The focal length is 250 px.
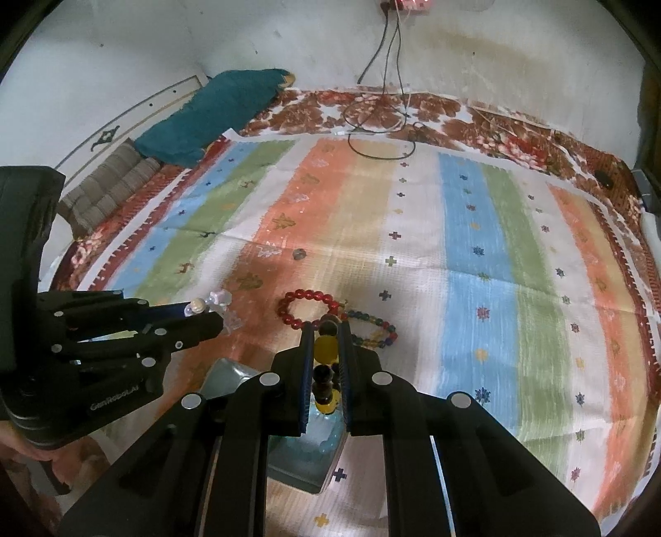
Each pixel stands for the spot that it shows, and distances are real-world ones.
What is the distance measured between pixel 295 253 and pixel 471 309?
0.27m

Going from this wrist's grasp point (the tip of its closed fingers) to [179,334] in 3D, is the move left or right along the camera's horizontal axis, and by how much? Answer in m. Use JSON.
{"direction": "left", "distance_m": 0.082}

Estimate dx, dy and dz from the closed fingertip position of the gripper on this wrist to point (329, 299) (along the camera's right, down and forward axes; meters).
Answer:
(-0.001, 0.001, 0.206)

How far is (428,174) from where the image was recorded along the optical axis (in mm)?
501

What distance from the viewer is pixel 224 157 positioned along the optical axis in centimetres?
64.5

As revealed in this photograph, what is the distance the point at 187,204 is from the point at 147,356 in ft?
1.74

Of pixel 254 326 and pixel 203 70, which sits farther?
pixel 203 70

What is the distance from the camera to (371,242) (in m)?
0.39

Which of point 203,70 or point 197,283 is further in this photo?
point 203,70

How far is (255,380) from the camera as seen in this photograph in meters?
0.08

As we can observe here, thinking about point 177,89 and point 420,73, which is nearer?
point 420,73

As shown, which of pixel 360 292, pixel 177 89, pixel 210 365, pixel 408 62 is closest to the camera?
pixel 210 365

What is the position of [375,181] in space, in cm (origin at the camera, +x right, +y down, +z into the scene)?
(9.3, -18.1, 49.0)

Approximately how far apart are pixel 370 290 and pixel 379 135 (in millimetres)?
502

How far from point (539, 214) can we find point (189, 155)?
3.141 ft

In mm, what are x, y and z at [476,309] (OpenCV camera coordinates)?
(199, 52, 301)

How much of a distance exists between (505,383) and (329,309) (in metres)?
0.25

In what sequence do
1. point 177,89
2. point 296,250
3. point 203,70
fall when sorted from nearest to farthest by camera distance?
1. point 296,250
2. point 177,89
3. point 203,70

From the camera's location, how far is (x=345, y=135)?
0.63 metres

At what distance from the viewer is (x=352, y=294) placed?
1.108 feet

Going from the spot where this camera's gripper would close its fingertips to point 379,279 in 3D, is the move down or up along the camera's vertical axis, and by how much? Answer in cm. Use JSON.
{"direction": "up", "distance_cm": 2.4}

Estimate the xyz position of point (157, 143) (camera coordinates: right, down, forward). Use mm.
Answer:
(-593, -438, 644)

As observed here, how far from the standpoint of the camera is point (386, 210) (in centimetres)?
43.4

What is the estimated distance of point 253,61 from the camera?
0.79m

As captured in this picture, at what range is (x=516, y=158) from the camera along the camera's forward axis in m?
0.55

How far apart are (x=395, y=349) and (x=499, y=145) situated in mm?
718

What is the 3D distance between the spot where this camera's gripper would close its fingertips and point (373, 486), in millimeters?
192
